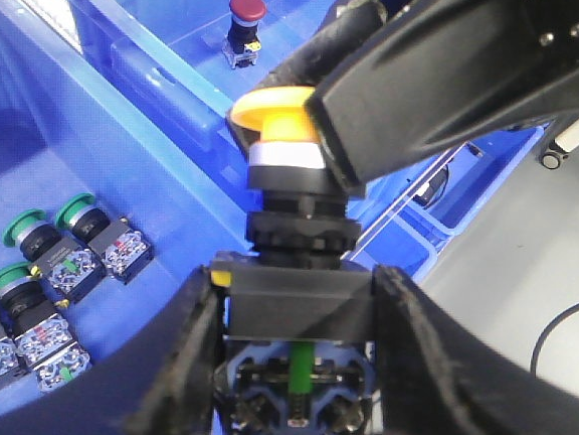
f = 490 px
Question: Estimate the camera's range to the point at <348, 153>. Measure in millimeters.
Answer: Around 104 mm.

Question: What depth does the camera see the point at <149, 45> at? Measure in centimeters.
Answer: About 34.1 cm from the camera.

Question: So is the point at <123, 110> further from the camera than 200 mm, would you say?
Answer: Yes

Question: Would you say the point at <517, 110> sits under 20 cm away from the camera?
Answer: Yes

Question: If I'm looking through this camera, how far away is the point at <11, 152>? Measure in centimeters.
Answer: About 45.9 cm.

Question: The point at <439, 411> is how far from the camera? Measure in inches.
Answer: It's about 3.1 in away.

